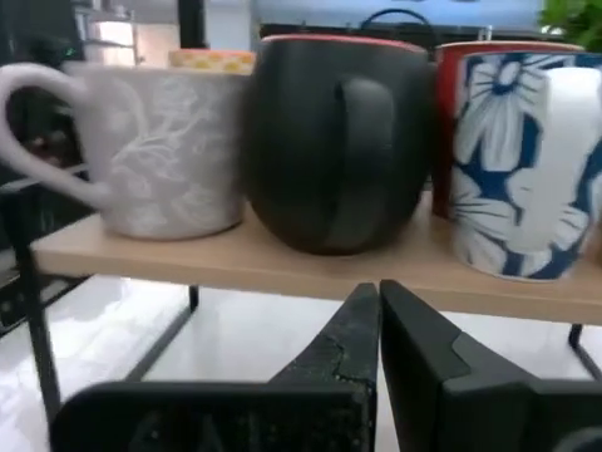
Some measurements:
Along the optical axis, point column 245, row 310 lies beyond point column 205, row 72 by 0.240 meters.
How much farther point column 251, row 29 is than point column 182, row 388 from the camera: 3.881 meters.
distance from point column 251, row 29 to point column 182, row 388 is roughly 4.344 meters
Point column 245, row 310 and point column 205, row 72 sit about 0.290 meters from each other.
